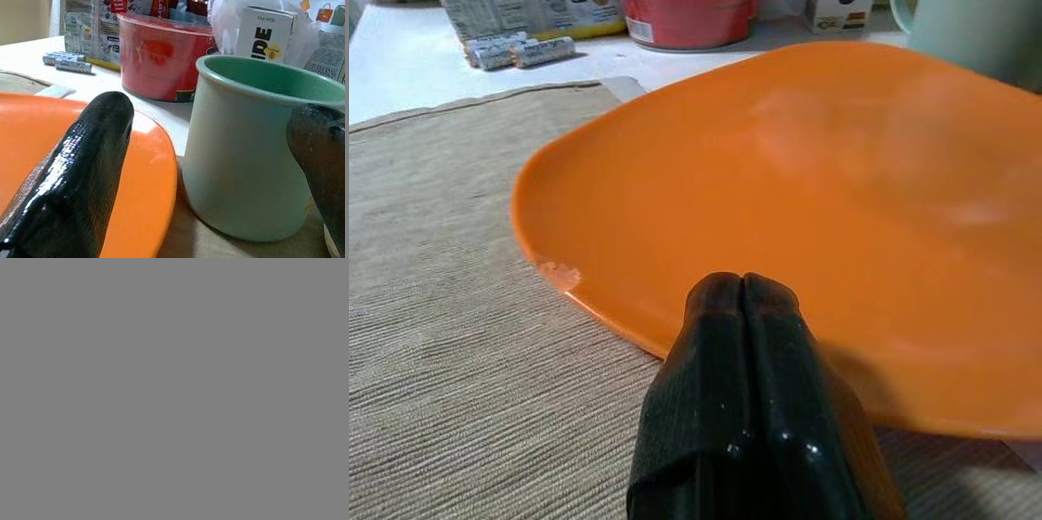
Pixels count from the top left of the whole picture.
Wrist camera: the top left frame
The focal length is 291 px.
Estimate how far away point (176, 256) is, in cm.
13.1
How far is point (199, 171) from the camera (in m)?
0.154
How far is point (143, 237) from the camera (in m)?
0.127
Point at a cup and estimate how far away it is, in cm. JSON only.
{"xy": [256, 141], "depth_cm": 12.9}
